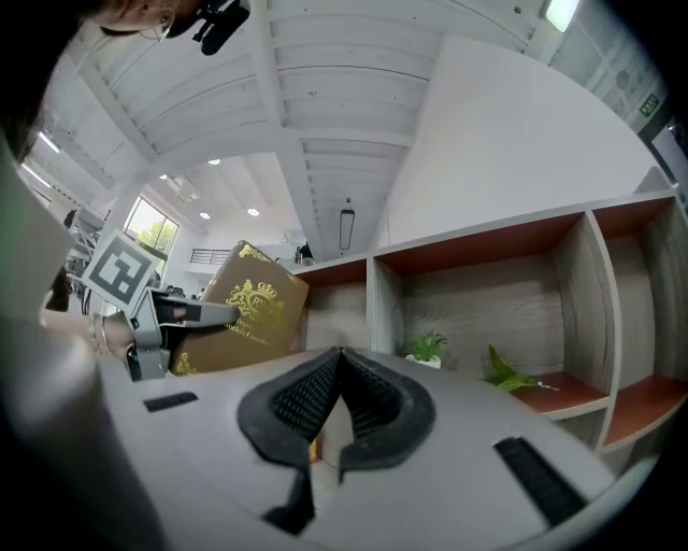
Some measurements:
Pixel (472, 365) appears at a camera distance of 22 centimetres.
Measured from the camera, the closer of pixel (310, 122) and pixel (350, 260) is pixel (350, 260).
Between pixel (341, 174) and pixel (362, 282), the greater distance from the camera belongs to pixel (341, 174).
